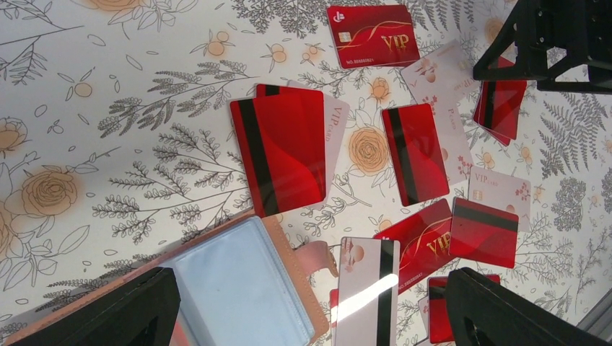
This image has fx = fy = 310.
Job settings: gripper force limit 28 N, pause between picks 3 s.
Guess how far the red VIP card at (372, 34) is from the lens. Use cm. Leave out the unit.

27.3

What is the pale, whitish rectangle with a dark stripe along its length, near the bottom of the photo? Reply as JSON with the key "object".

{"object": "card"}

Which is closer to where the photo was taken from, the pale striped card at (364, 288) or the light blue pocket at (238, 288)?

light blue pocket

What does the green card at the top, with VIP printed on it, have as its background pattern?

That card is red, not green.

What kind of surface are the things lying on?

They are lying on a white surface printed with flowers, leaves and ferns.

Can you measure the pale striped card at (364, 288) to the light blue pocket at (238, 288) in cm? Leave out the unit.

10.1

Give an estimate of the distance between point (387, 261) and the red striped card at (282, 148). Use cm. Leave out the unit.

12.6

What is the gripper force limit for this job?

The gripper force limit is 28 N.

